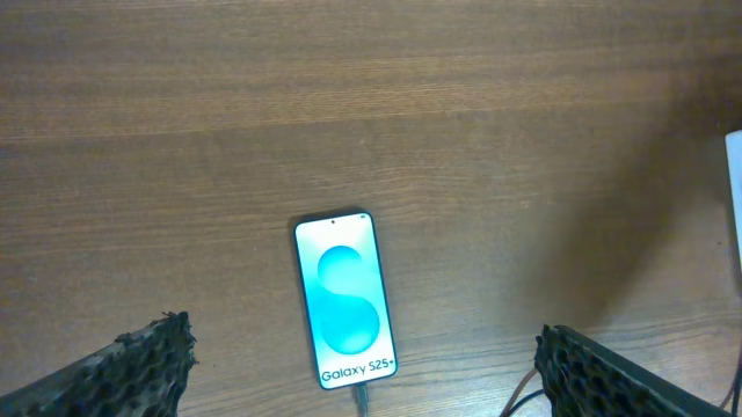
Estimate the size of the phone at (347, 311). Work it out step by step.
True span ≈ 15.7 cm
Endpoints: (331, 216), (359, 382)
Span in pixels = √((359 - 331)² + (382 - 216)²) = 168 px
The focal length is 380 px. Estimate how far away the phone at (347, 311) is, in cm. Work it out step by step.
Depth = focal length × true span / span in pixels = 380 × 15.7 / 168 = 35.5 cm
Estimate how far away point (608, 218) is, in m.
0.411
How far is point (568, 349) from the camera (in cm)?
8.7
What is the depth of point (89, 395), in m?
0.063
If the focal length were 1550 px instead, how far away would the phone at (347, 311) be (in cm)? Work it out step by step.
Depth = focal length × true span / span in pixels = 1550 × 15.7 / 168 = 144.9 cm
